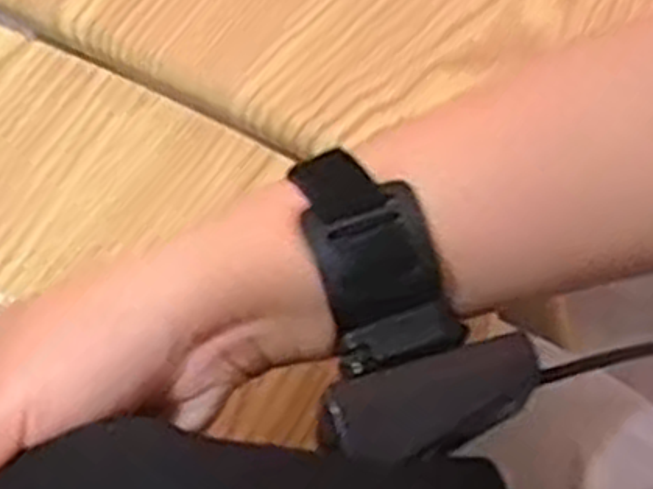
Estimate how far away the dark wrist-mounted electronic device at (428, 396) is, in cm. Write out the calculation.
Endpoints: (317, 438), (540, 374)
Real span: about 7.2 cm
Span in the image = sqrt((540 - 317)^2 + (438 - 374)^2) = 232 px
Focal length: about 1090 px
Depth = focal length * real span / span in the image = 1090 * 7.2 / 232 = 33.8 cm
